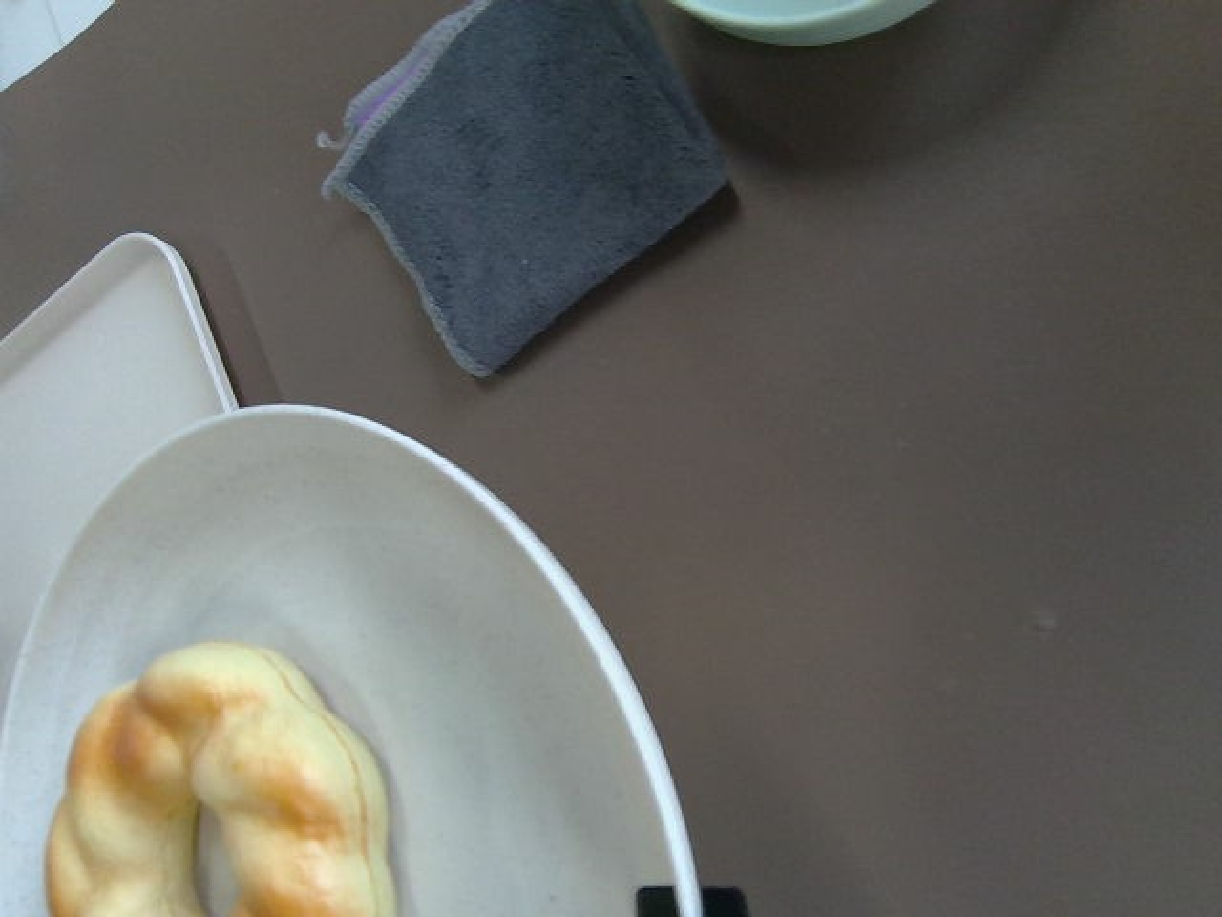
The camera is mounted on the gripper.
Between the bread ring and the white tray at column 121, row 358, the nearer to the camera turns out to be the bread ring.
